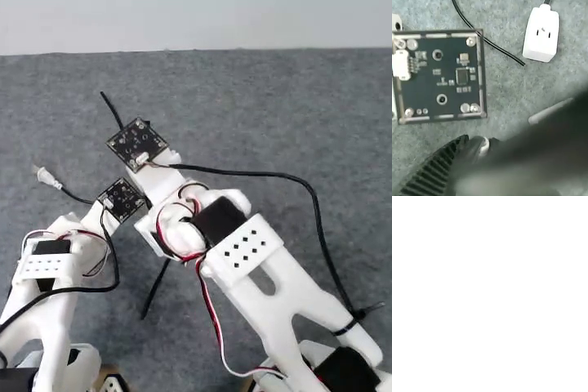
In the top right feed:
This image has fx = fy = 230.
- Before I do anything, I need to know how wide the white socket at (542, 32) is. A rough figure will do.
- 3cm
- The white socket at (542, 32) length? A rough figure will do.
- 6cm
